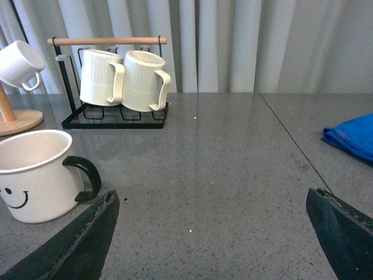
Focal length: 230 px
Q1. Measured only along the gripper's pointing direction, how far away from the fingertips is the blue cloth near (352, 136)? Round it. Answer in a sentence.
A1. I'd say 28 cm.

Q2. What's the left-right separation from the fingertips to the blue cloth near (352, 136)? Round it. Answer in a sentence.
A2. That's 28 cm to the right.

